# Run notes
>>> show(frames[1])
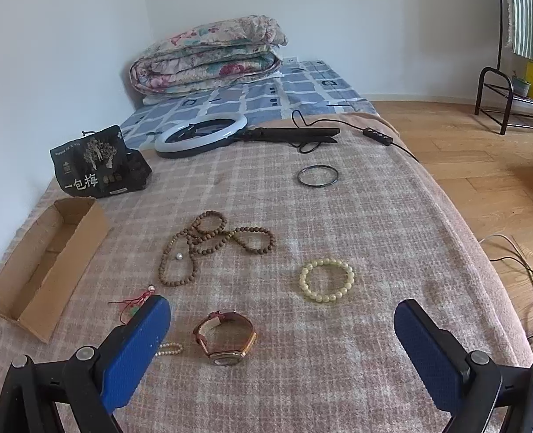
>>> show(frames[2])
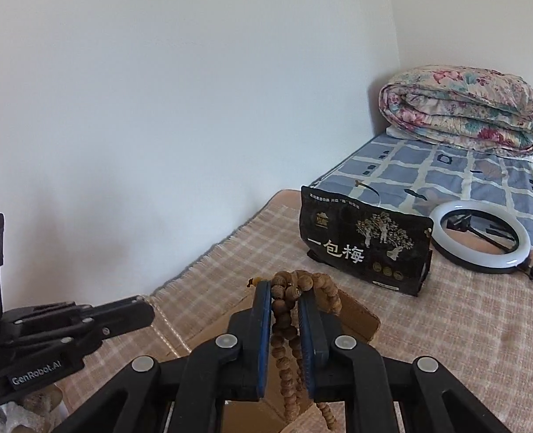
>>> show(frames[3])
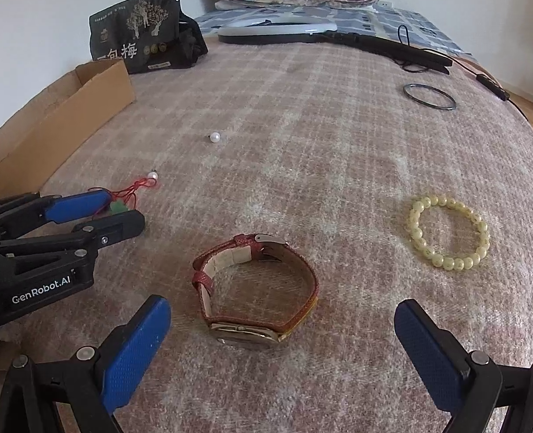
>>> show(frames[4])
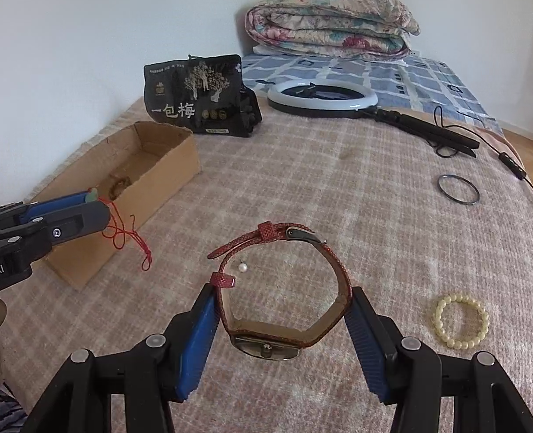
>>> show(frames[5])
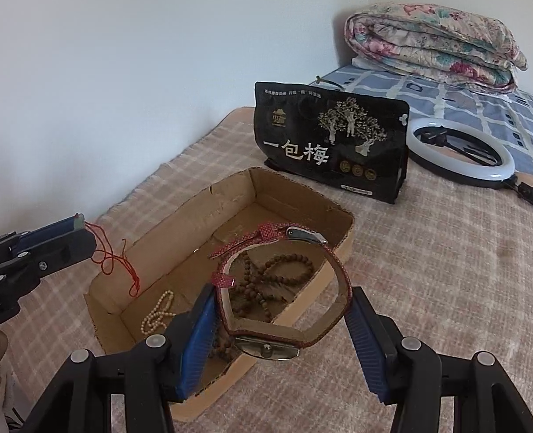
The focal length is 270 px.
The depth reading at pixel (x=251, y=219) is thirty-six centimetres.
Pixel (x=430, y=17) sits sixty-four centimetres from the camera.
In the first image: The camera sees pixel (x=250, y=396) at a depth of twenty-one centimetres.
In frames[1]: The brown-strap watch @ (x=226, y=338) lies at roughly twenty-six centimetres from the camera.
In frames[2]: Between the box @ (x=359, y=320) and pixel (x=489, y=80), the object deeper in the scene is pixel (x=489, y=80).
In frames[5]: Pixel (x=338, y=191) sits thirty-nine centimetres from the camera.
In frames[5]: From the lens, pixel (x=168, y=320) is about twenty-six centimetres away.
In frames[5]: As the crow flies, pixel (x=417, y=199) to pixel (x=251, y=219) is twenty-four centimetres.
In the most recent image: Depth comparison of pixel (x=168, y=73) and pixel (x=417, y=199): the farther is pixel (x=168, y=73).
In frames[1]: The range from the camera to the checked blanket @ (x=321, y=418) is nineteen centimetres.
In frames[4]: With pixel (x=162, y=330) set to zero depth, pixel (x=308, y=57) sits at seventy-eight centimetres.
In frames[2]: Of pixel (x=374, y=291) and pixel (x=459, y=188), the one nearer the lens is pixel (x=374, y=291).
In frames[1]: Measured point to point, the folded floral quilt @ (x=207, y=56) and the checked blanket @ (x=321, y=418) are one hundred thirty centimetres apart.
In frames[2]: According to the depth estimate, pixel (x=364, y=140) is one hundred seven centimetres from the camera.
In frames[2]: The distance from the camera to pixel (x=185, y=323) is forty-three centimetres.
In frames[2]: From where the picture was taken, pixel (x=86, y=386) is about thirty-three centimetres away.
